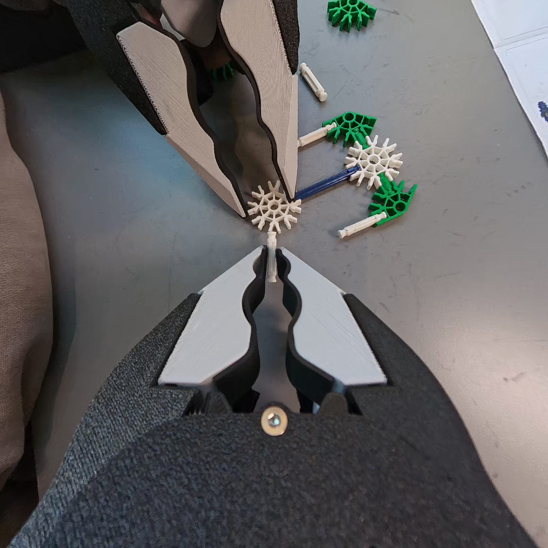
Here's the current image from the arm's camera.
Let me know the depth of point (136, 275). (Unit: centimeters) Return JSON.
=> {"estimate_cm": 17.0}
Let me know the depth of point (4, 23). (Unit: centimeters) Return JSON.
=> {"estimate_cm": 18.9}
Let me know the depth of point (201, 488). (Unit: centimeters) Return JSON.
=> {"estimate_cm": 4.2}
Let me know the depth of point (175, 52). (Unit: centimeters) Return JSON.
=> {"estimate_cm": 10.7}
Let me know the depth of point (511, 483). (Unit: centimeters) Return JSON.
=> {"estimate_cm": 13.1}
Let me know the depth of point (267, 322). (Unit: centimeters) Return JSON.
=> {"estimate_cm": 15.7}
